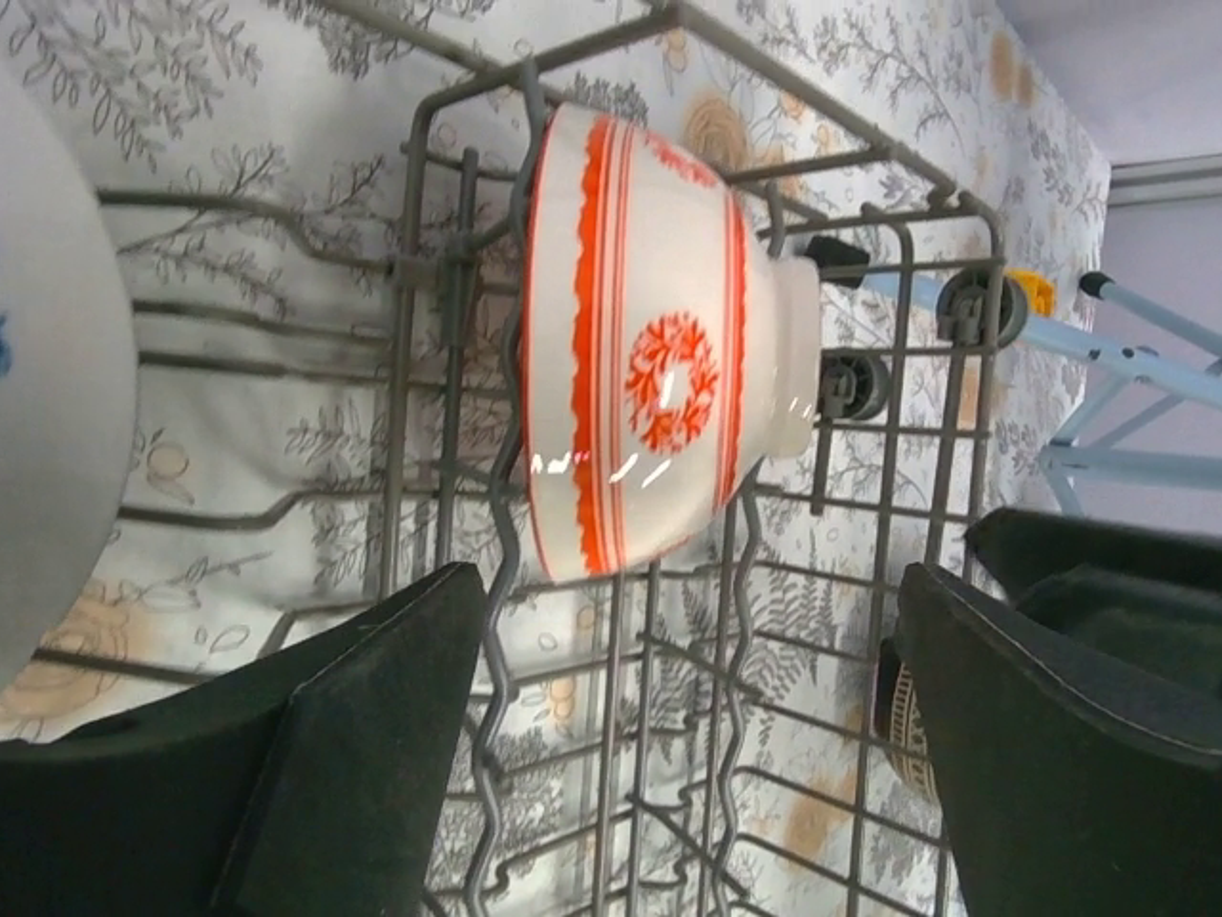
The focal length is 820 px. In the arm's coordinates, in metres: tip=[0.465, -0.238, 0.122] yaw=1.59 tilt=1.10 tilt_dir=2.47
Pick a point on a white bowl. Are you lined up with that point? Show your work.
White bowl: at (14, 335)
Where the gripper would land, going straight down: (568, 546)
Error right in the image ≈ -0.090 m
Error up in the image ≈ 0.040 m
Image right, in the arm's axes = (cos(yaw), sin(yaw)) = (cos(1.59), sin(1.59)) = (-0.019, 1.000)
Image up, in the arm's axes = (-sin(yaw), cos(yaw)) = (-1.000, -0.019)
Move = error right · image right + error up · image up = -0.090 · (-0.019, 1.000) + 0.040 · (-1.000, -0.019) = (-0.038, -0.091) m
Goal = tip + move = (0.465, -0.238) + (-0.038, -0.091) = (0.427, -0.329) m
Distance to move = √((-0.038)² + (-0.091)²) = 0.099 m
Lined up (within 0.02 m)? 0.099 ≥ 0.02, so no
